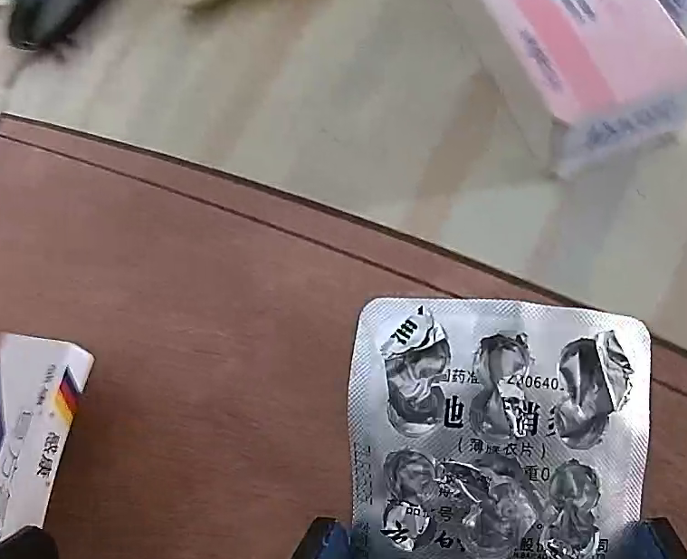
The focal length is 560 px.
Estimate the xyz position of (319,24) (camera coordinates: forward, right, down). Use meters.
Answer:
(0.182, -0.013, -0.089)

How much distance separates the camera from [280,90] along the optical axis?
180mm

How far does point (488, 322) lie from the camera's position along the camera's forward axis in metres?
0.103

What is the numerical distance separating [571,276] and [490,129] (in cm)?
4.9

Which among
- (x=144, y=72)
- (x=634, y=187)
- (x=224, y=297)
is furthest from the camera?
(x=144, y=72)

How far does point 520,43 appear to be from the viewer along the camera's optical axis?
0.120m

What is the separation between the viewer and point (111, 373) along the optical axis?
0.180 meters

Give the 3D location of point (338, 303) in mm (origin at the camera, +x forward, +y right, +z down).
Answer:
(156, -2, 7)

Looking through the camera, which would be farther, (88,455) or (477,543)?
(88,455)

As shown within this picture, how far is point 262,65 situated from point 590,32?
112mm

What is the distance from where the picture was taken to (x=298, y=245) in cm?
16.4

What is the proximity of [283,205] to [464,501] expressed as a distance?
0.104m

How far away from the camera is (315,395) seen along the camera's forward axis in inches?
5.99

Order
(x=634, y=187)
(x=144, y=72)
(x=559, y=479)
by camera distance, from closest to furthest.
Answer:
(x=559, y=479) < (x=634, y=187) < (x=144, y=72)

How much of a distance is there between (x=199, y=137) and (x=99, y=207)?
49 millimetres

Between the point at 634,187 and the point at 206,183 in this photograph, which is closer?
the point at 634,187

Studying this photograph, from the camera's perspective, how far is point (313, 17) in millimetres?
184

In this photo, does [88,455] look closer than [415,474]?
No

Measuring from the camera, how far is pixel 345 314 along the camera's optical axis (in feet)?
0.505

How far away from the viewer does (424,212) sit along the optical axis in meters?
0.152

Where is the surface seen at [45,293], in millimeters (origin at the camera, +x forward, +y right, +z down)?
(201, -121, 0)

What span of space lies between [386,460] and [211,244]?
9.8 centimetres

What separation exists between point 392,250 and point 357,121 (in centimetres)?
4.4
